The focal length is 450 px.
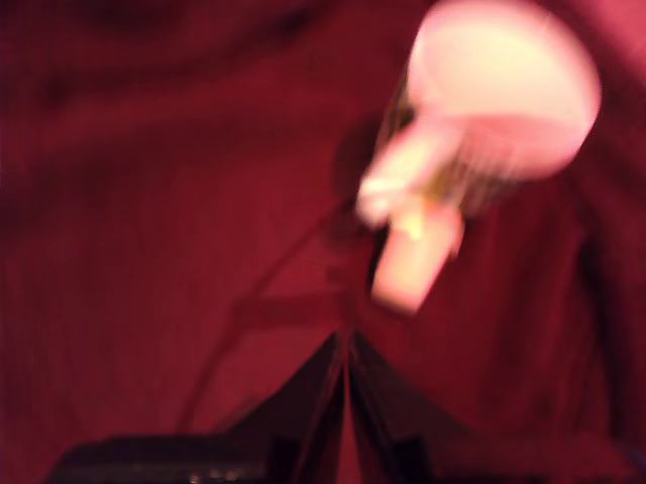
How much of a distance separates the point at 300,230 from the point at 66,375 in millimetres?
118

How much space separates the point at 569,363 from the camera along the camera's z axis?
0.750ft

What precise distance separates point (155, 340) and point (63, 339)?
0.118 ft

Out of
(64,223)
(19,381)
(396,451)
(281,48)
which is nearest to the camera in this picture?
(396,451)

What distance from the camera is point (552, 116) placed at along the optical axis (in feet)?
0.662

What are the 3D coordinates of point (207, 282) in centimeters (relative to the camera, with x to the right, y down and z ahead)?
(-5.4, 1.7, 20.8)

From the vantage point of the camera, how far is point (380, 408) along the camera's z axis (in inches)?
3.34

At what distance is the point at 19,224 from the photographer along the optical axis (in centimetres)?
19.6

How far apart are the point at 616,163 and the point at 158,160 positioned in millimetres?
257

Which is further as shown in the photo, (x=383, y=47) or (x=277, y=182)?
(x=383, y=47)

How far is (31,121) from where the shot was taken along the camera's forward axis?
0.665 feet

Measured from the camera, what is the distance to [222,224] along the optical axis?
0.220m

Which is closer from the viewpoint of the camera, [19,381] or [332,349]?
[332,349]

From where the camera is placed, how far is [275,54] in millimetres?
252

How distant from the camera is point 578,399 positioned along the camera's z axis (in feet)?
0.732

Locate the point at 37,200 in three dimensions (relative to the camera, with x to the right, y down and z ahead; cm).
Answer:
(-12.4, -2.0, 19.7)

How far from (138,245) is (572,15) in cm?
31.6

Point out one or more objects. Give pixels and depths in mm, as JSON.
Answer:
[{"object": "cup", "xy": [506, 90], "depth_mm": 200}]
